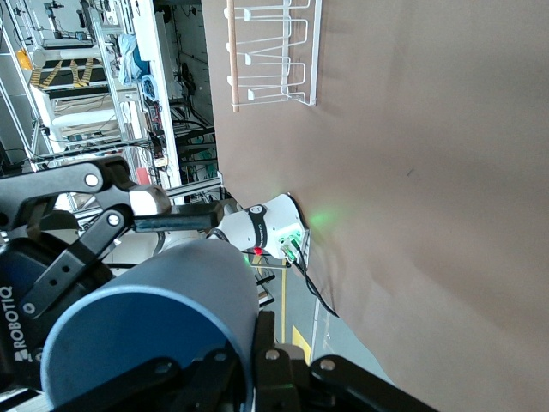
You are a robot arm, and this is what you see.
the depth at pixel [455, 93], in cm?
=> 48.8 centimeters.
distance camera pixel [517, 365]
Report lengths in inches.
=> 19.9 inches.
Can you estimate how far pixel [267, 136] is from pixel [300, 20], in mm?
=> 398 millimeters.
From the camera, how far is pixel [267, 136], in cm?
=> 108.8 centimeters.
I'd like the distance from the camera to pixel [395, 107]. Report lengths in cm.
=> 59.3 centimeters.
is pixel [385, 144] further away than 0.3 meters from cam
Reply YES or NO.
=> YES.
